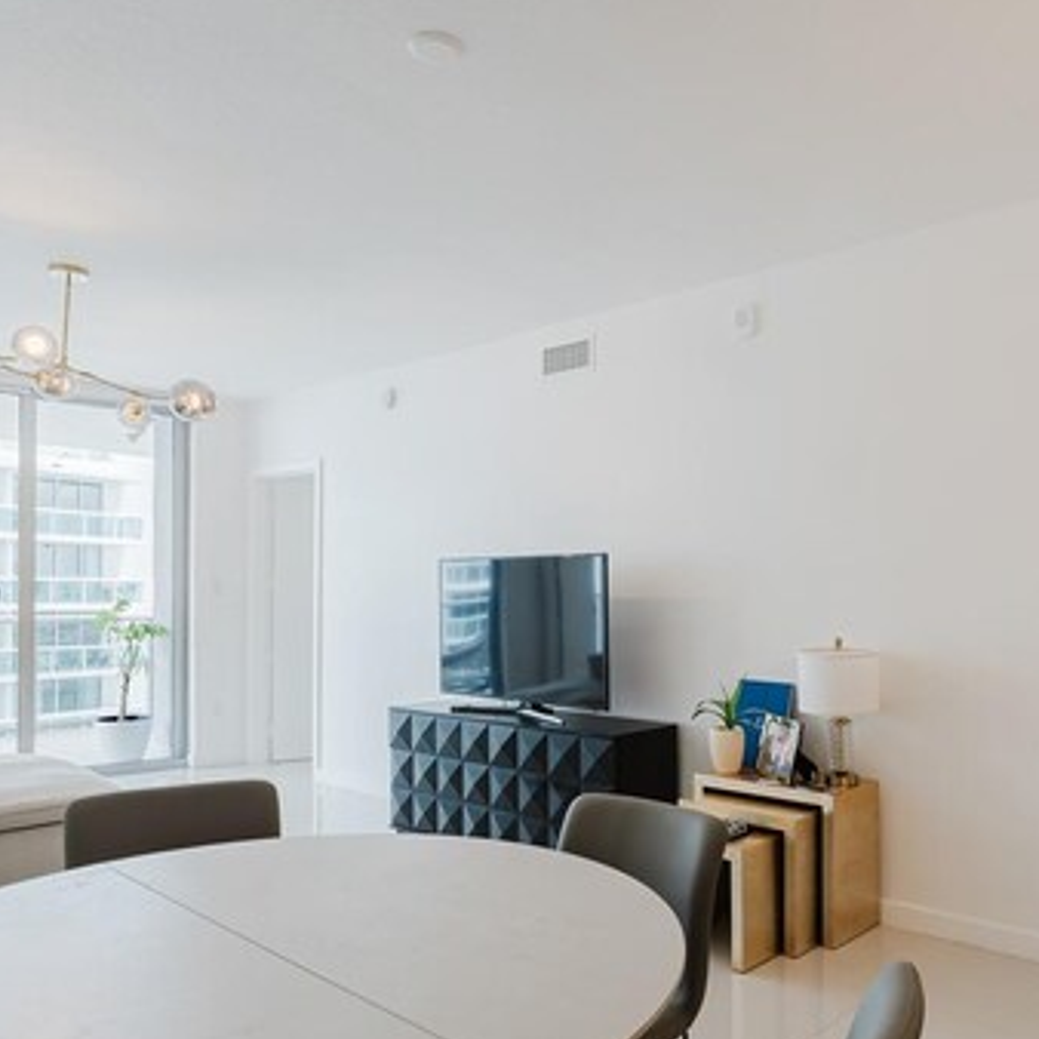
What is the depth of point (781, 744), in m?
3.803
